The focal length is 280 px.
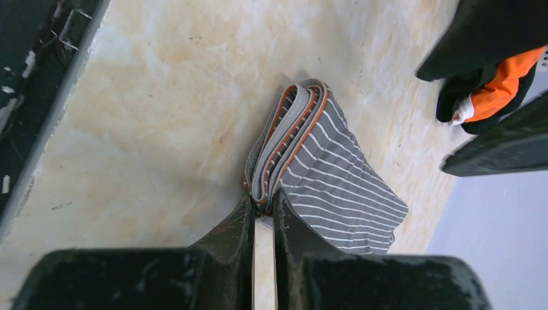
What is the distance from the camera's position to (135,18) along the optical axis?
9.8 cm

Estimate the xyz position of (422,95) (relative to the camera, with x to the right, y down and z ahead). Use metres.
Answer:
(0.168, -0.069, 0.315)

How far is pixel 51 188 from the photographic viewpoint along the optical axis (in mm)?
95

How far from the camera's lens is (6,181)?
0.086 m

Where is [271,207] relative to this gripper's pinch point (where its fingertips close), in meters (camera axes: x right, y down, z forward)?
(0.003, 0.000, -0.035)

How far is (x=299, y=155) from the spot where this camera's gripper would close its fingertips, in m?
0.028

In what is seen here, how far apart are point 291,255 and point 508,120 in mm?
89

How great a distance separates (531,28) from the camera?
0.129 metres

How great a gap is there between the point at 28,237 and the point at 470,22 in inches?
8.00

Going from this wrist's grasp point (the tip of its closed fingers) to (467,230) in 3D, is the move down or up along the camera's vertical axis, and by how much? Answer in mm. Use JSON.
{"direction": "down", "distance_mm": 138}

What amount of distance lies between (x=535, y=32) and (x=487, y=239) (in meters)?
0.593

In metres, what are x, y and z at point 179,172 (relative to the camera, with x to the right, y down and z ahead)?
(-0.043, 0.007, 0.128)

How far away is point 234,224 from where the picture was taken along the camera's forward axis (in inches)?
3.73

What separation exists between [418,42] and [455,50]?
142 mm

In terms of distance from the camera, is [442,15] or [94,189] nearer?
[94,189]

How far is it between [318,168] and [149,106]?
110 millimetres

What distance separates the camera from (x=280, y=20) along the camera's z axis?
143 mm

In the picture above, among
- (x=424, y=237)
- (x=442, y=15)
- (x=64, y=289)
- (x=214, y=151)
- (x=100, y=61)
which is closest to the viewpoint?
(x=64, y=289)

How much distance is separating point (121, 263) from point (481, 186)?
29.21 inches

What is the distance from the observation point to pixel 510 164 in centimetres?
10.7

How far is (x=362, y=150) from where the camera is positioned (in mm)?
232

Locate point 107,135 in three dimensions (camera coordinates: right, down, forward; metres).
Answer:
(-0.062, -0.008, 0.102)

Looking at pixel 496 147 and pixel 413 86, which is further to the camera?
pixel 413 86

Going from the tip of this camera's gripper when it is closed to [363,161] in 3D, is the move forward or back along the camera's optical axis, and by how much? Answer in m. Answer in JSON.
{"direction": "forward", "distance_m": 0.085}

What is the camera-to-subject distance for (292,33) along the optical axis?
0.151 m

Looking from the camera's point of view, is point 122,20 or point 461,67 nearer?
point 122,20

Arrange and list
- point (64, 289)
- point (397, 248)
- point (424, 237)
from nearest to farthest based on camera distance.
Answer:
1. point (64, 289)
2. point (397, 248)
3. point (424, 237)
